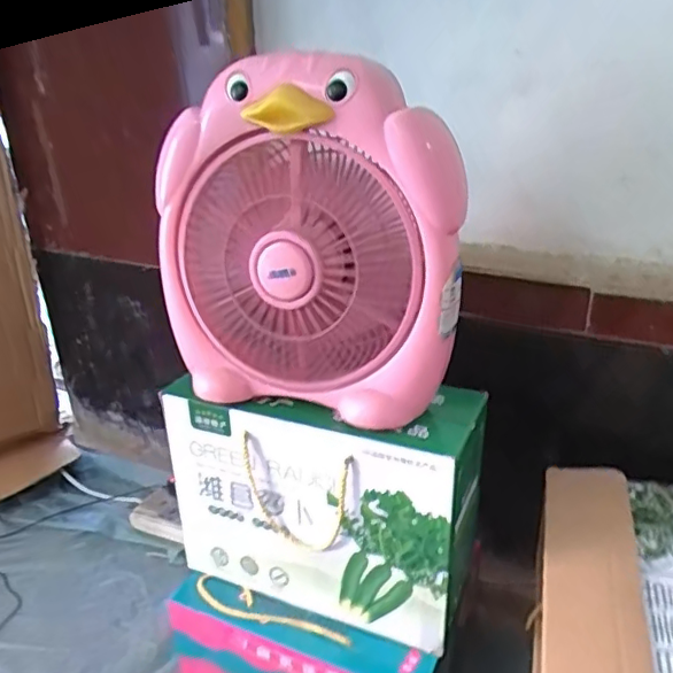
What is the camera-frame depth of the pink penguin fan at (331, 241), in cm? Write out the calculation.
Opposite edges: (352, 54), (352, 426)
Actual size parallel to the image plane ≈ 39.1 cm
Size in the image = 426 − 54 = 372 px
Focal length ≈ 650 px
Depth = focal length × actual size ÷ size in the image = 650 × 39.1 ÷ 372 = 68.3 cm
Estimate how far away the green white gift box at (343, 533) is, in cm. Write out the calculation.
Opposite edges: (176, 502), (478, 502)
Actual size parallel to the image plane ≈ 36.4 cm
Size in the image = 478 − 176 = 302 px
Depth = focal length × actual size ÷ size in the image = 650 × 36.4 ÷ 302 = 78.3 cm
